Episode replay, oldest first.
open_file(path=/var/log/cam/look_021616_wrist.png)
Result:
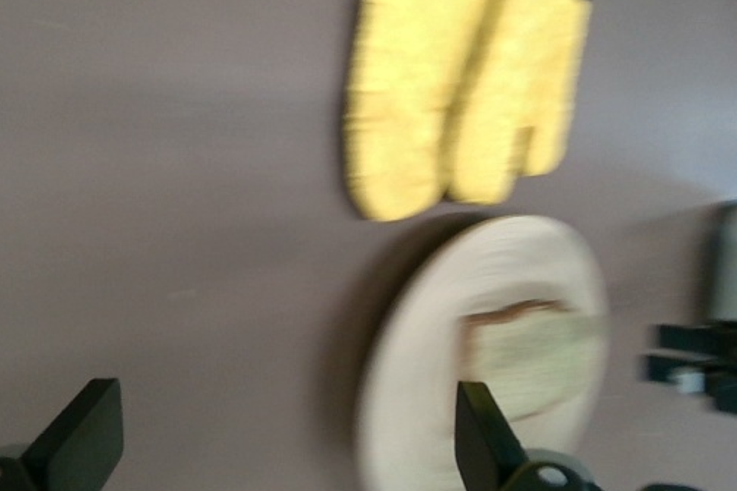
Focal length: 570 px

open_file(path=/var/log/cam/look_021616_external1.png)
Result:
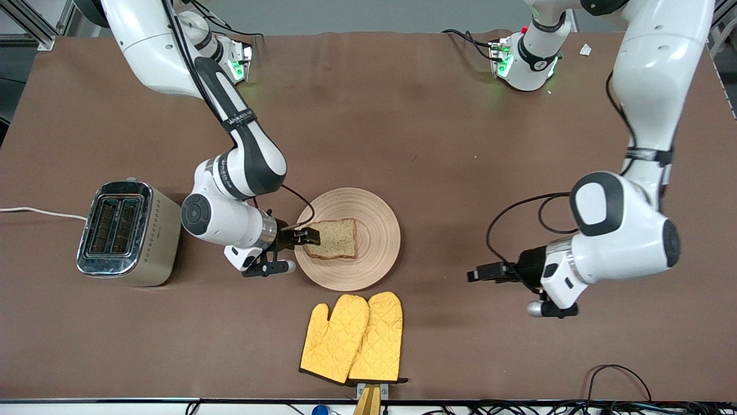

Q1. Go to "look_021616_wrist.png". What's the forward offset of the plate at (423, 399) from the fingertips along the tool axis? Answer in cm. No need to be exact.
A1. 33

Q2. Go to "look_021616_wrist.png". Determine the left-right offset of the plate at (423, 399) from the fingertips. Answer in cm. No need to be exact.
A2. 10 right

